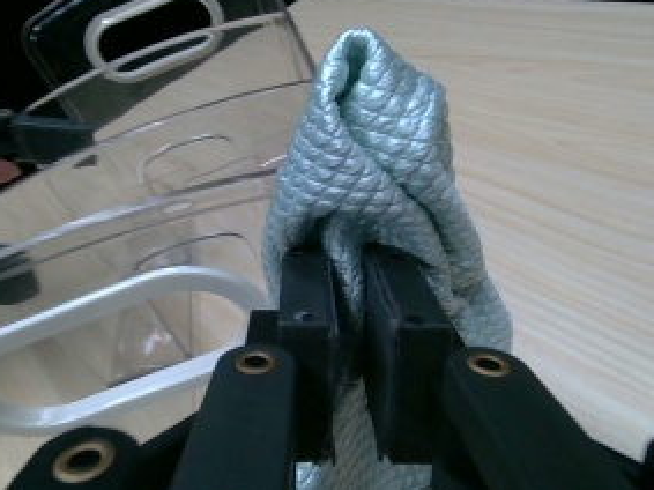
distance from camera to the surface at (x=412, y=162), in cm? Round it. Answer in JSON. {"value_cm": 9}
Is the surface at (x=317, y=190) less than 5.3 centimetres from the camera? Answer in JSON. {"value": false}
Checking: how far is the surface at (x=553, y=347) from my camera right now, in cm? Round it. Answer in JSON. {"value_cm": 22}
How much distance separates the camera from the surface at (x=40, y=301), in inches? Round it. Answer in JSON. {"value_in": 7}
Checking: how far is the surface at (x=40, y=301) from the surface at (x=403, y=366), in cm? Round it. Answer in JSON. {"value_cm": 17}
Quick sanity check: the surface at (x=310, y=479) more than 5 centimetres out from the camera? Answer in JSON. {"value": true}
